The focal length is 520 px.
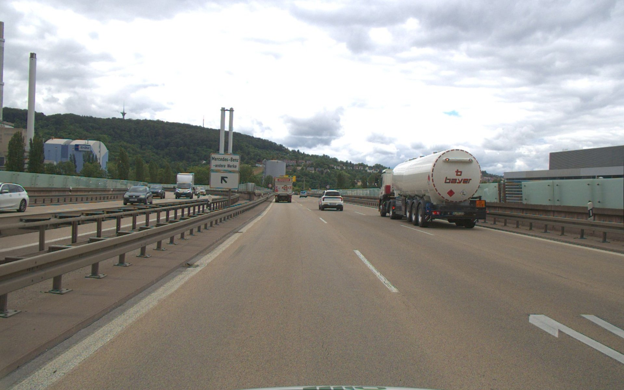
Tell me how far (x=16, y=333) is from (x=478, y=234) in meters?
17.2

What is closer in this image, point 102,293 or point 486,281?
point 102,293

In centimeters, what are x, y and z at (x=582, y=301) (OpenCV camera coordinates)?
(391, 154, 772)

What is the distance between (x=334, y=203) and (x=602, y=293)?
3503cm

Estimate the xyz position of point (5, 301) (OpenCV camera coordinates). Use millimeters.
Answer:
(-3475, 1160, 5844)

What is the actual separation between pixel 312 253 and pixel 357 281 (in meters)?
4.04

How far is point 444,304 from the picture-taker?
292 inches

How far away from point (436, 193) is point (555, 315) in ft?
54.1

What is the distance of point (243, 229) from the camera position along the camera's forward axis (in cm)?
2103

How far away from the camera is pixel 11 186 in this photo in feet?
86.5

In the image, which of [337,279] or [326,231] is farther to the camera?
[326,231]

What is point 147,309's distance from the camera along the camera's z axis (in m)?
6.80

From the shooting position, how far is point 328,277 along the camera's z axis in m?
9.59

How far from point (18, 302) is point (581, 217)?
64.4ft

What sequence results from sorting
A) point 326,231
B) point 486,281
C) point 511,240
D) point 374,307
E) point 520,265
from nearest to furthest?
1. point 374,307
2. point 486,281
3. point 520,265
4. point 511,240
5. point 326,231

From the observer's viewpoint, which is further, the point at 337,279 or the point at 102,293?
the point at 337,279

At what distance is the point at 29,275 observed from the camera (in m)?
5.67

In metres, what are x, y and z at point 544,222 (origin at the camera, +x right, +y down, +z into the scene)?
(8.89, 1.14, 20.48)

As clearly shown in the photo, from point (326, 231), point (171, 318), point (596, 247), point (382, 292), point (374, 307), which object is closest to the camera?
point (171, 318)

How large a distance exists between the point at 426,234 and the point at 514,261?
7.03m

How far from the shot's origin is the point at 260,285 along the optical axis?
8.67 meters

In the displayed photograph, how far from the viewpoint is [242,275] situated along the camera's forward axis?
9.74m

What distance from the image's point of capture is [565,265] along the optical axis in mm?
11777
